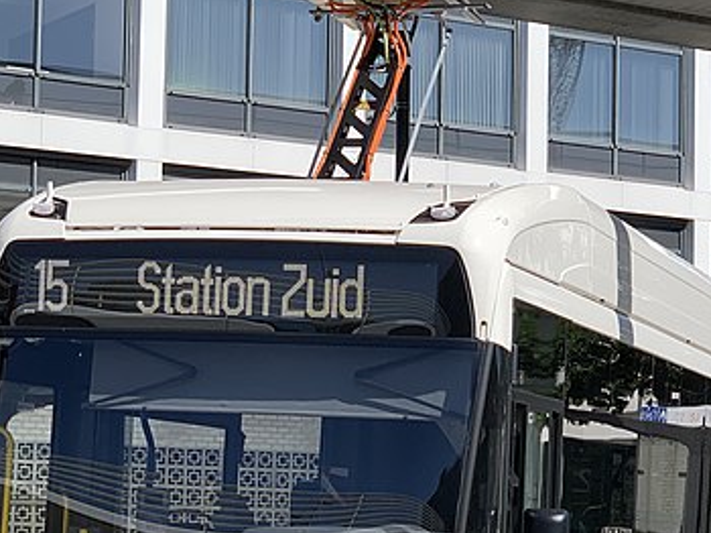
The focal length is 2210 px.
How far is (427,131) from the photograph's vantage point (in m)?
39.4

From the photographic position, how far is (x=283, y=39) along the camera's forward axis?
37.1 metres

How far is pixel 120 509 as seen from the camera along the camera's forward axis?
9.71 metres

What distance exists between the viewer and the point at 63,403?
992 centimetres

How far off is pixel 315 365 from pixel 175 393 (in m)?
0.63

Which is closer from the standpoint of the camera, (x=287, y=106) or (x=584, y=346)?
(x=584, y=346)

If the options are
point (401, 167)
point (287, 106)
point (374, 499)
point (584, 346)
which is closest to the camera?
point (374, 499)

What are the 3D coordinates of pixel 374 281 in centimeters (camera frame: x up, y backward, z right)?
(-7, -977, 9)

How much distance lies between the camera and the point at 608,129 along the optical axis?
41.3 m

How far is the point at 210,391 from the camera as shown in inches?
381

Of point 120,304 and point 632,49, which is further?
point 632,49

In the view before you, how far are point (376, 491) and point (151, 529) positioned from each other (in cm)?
103

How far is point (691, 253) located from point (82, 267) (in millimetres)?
32295

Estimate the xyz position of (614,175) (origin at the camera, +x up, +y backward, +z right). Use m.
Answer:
(1.68, -41.12, 4.82)

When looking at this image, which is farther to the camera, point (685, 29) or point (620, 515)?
point (685, 29)

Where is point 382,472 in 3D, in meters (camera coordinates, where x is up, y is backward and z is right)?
(-0.88, -9.42, 0.12)

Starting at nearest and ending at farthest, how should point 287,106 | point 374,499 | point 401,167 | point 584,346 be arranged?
point 374,499 → point 584,346 → point 401,167 → point 287,106

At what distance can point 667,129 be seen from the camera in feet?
138

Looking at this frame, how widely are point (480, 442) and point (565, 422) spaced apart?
142 cm

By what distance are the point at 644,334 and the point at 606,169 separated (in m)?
28.6

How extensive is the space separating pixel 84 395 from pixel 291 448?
104 cm

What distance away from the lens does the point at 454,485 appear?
9.40 meters

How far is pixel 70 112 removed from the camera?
34.7 m
